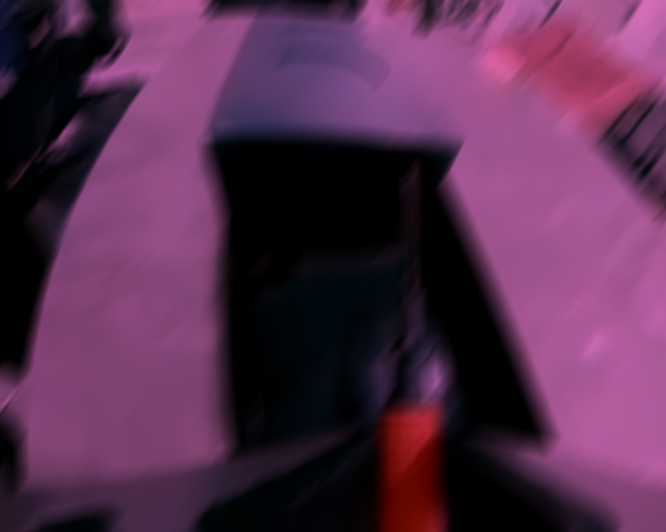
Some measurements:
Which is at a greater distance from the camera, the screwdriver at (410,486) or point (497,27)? point (497,27)
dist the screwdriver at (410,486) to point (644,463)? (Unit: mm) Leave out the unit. 218
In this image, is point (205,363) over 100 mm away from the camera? Yep.
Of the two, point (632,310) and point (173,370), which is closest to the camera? point (173,370)
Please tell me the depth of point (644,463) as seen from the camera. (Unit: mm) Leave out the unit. 127
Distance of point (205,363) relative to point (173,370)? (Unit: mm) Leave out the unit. 18
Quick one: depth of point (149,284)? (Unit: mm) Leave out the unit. 193
